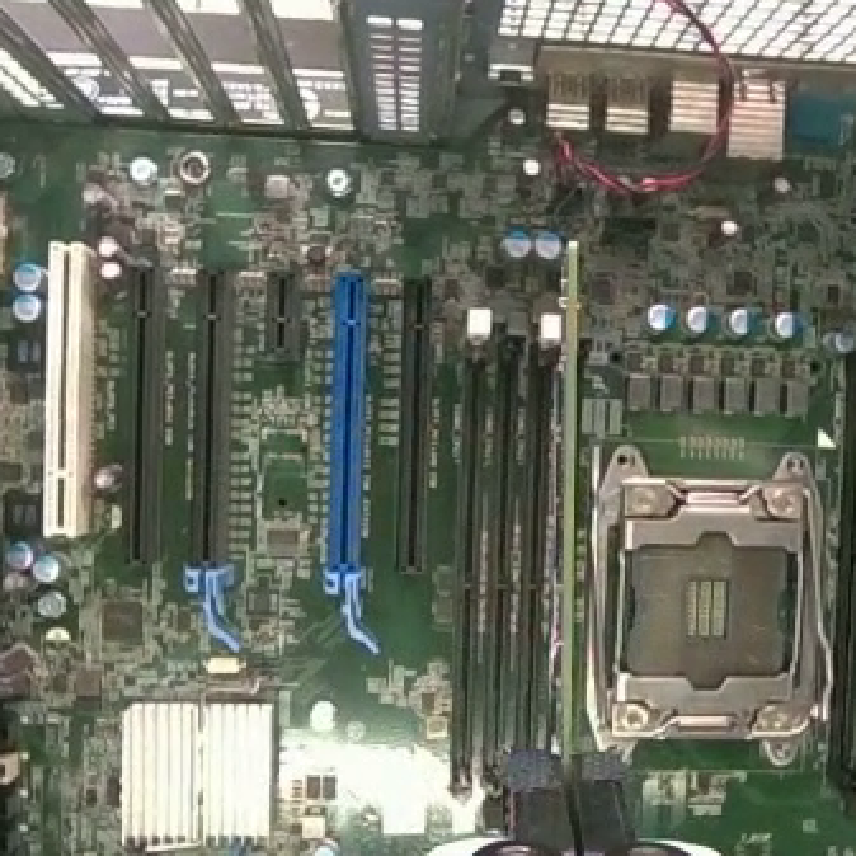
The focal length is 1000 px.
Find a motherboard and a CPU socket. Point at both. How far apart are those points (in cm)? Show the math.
Motherboard: pixel (402, 471), depth ≈ 31.3 cm
CPU socket: pixel (707, 567), depth ≈ 32.4 cm
Gap across the image ≈ 10.2 cm
Depth gap = 32.4 - 31.3 = 1.1 cm
Total distance = √(gap across the image² + depth gap²) = √(10.2² + 1.1²) = 10.3 cm
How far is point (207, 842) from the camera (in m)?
0.306
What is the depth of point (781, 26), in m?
0.263
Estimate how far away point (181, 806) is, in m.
0.304
